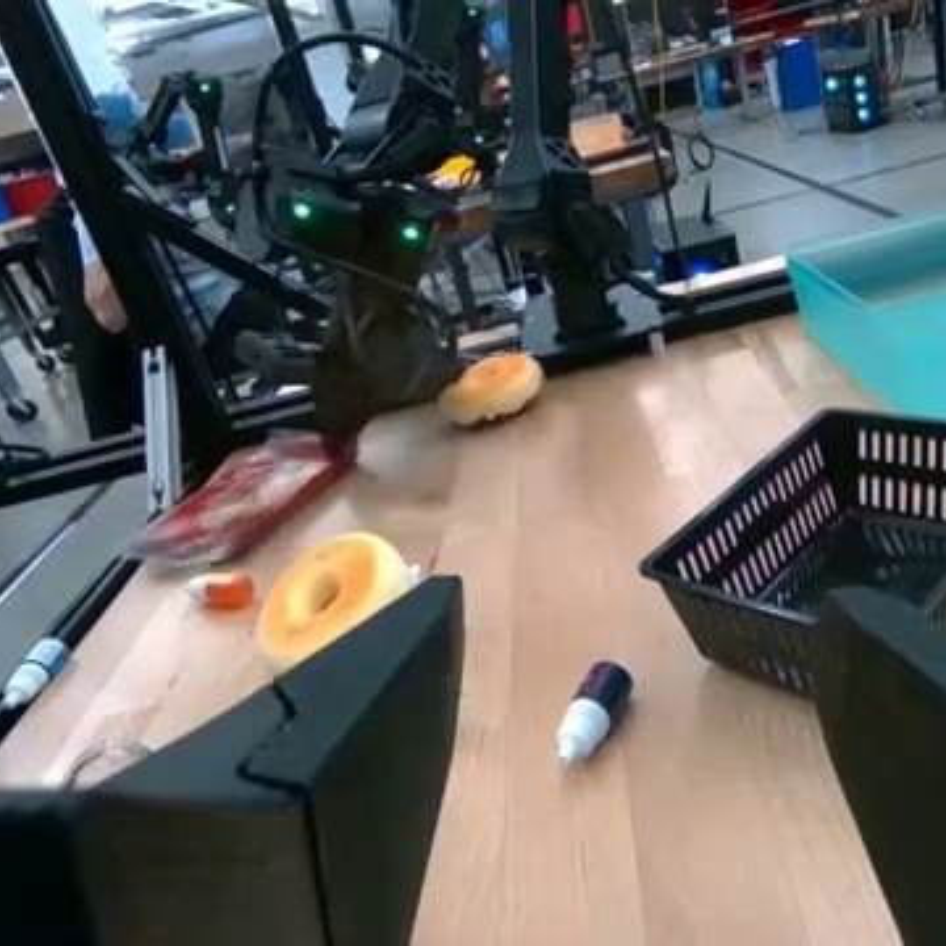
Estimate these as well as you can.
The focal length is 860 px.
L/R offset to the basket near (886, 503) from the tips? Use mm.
147 millimeters right

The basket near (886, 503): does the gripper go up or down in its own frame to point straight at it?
down

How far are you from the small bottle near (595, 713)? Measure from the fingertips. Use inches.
about 9.3 inches

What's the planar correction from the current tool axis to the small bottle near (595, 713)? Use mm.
1 millimeter right, 151 millimeters down

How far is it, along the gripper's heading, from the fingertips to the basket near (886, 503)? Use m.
about 0.288 meters

